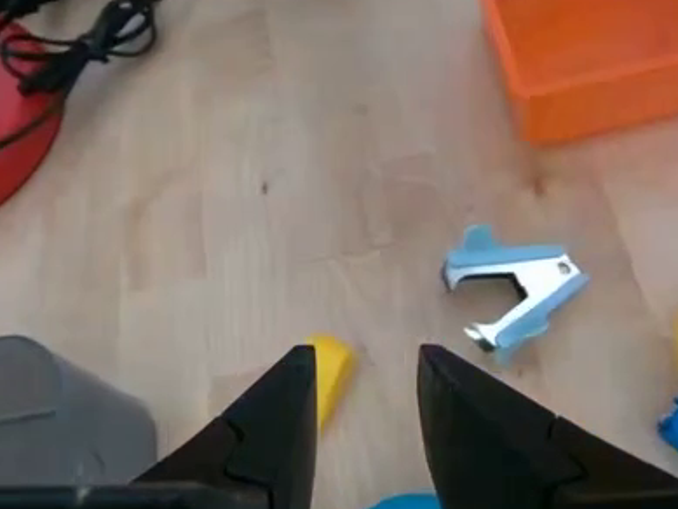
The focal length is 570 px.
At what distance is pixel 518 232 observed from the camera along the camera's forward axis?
0.25 meters

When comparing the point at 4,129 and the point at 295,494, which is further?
the point at 4,129

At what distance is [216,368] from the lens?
0.830ft

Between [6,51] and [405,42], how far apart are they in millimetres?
225

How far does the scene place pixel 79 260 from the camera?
290 mm

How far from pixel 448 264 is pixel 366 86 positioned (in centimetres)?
12.0

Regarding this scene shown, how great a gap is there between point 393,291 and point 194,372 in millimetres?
97

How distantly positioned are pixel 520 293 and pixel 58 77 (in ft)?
0.89

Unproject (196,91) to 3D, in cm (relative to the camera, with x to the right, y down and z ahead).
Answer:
(-8.2, -9.3, 32.0)

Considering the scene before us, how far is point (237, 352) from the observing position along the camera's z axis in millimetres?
254

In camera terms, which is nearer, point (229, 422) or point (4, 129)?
point (229, 422)

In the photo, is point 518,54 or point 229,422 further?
point 518,54

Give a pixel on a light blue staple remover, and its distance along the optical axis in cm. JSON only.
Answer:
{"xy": [515, 288], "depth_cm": 24.2}

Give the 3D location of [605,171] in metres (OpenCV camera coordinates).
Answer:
(0.118, -0.037, 0.255)

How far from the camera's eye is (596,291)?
0.773 ft

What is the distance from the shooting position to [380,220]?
10.49 inches

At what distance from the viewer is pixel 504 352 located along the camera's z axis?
22.5 centimetres

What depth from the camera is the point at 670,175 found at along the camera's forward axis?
249mm
